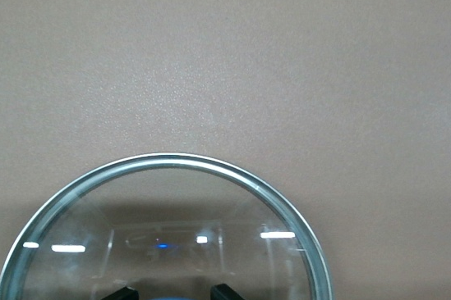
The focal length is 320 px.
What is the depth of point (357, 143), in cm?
17.3
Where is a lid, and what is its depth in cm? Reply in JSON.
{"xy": [165, 225], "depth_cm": 16.5}
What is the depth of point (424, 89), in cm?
17.5
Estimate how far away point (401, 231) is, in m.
0.18
